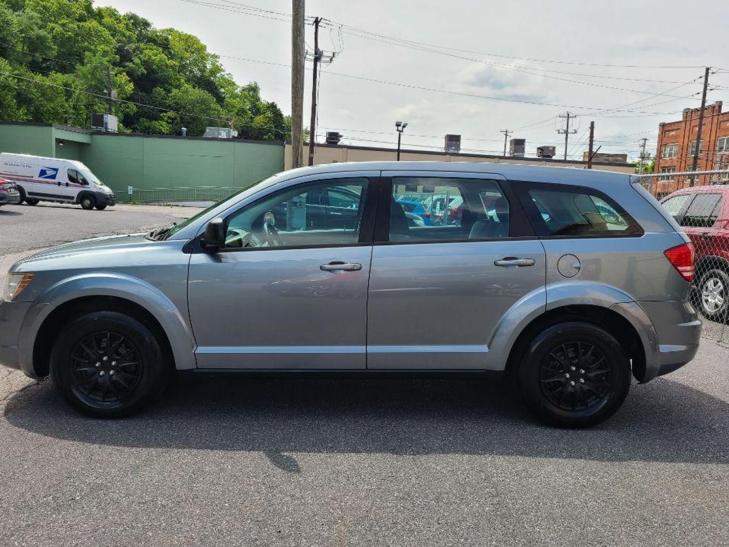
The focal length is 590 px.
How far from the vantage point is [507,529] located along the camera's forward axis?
2834mm

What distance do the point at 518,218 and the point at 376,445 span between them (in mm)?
1800

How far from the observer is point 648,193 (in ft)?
13.8

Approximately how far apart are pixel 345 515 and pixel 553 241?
2.26 metres

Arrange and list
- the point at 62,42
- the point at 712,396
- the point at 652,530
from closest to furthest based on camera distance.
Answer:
1. the point at 652,530
2. the point at 712,396
3. the point at 62,42

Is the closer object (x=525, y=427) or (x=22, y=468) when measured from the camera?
(x=22, y=468)

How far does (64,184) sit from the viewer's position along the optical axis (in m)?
27.4

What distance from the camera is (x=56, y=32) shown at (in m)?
64.4

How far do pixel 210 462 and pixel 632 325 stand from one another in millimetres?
2894

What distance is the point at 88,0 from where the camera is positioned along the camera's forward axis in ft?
248

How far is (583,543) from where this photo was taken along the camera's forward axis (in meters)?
2.74

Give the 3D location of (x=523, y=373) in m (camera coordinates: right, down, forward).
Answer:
(1.08, 0.68, 4.01)

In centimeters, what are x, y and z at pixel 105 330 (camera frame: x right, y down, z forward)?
(-173, 38, 389)

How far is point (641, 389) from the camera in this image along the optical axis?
5.02 m

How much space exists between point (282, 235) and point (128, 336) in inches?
48.0

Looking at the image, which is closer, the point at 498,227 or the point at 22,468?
the point at 22,468

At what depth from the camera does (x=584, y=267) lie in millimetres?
3997

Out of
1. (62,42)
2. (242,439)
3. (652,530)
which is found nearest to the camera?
(652,530)

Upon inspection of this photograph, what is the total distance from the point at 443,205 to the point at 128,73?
3346 inches

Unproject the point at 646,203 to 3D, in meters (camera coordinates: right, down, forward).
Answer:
(1.97, -0.49, 4.14)

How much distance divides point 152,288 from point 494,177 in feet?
8.07

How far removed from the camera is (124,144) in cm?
4401
